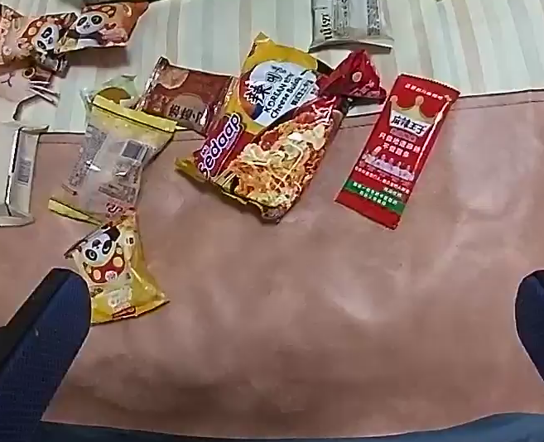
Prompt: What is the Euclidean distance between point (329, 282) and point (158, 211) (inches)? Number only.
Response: 7.3

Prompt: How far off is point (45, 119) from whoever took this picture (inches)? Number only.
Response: 21.7

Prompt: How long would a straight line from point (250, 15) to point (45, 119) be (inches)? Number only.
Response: 10.8

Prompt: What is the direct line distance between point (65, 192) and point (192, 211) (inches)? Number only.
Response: 5.5

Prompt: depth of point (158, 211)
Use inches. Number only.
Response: 20.1

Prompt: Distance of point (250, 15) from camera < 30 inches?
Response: yes

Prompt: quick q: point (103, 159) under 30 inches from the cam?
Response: yes

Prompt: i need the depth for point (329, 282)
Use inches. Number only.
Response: 18.4

